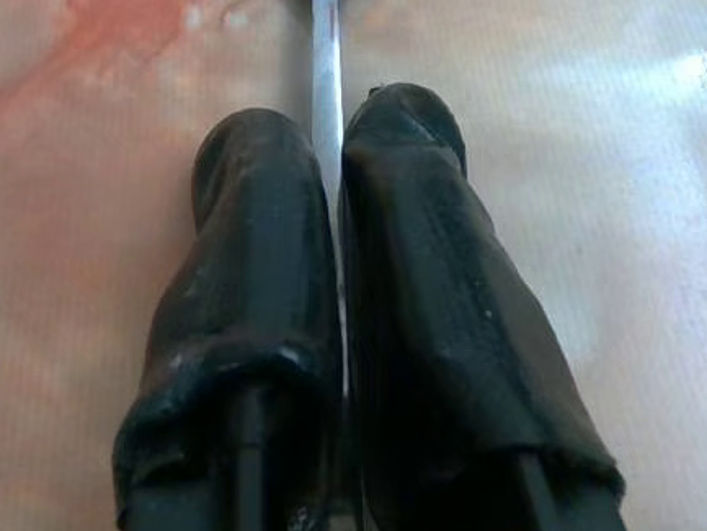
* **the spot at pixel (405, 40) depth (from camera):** 11.8 cm
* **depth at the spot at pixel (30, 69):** 11.5 cm
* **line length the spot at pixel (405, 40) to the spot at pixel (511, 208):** 3.7 cm
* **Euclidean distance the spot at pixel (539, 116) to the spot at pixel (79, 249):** 7.9 cm
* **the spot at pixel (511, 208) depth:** 10.6 cm
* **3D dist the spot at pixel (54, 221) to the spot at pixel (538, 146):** 8.0 cm
